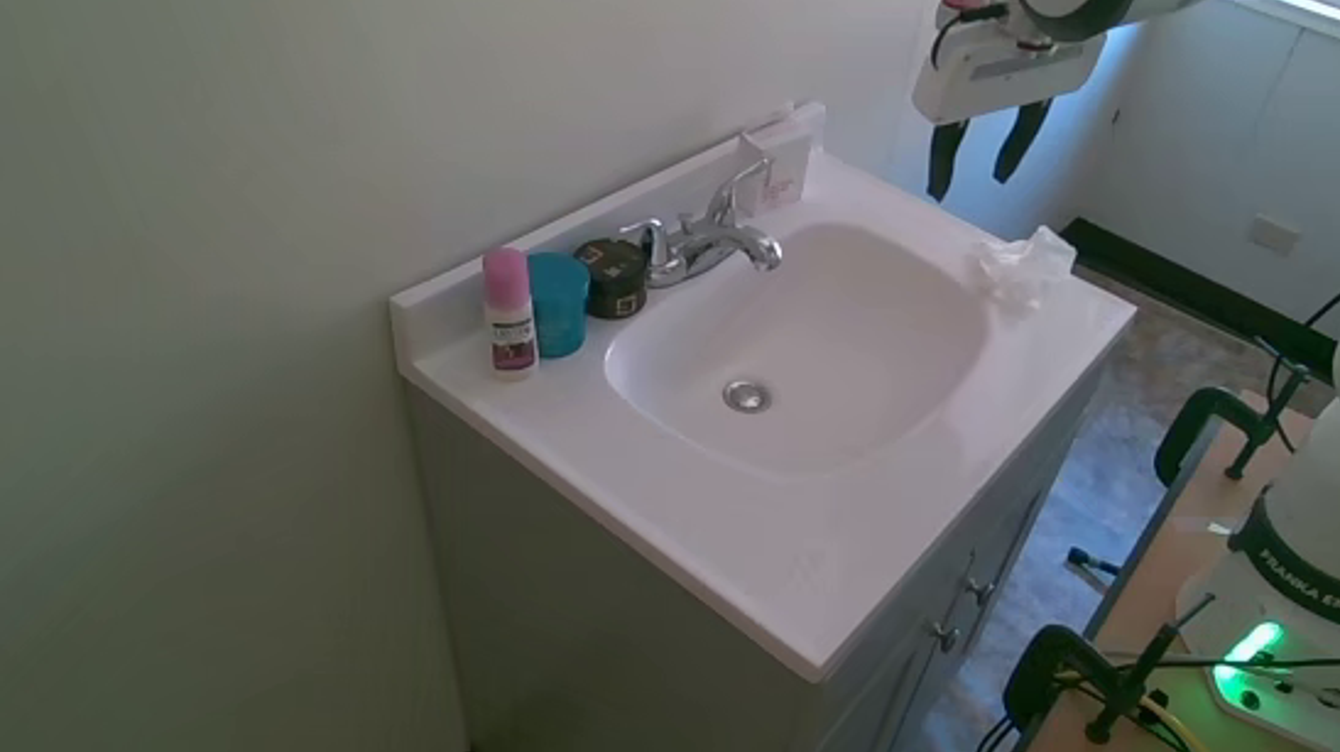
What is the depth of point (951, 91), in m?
0.813
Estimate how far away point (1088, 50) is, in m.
0.876
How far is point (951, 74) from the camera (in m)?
0.799
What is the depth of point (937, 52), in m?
0.793
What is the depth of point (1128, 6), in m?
0.646
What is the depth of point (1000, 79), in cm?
83.7
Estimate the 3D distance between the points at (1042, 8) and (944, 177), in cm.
24.8
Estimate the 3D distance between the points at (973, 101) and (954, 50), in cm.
6.0
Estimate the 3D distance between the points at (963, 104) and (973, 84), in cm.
1.8
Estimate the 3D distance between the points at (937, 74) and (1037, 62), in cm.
11.0
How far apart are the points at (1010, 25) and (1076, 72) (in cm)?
12.3
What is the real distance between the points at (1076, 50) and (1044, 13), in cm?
22.1
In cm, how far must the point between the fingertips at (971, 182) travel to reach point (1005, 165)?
4.2
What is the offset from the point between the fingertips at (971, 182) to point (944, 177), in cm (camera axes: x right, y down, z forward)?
-3.4, 0.6, -4.6
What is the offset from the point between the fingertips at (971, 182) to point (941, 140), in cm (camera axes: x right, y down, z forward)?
-4.0, -2.3, -6.9
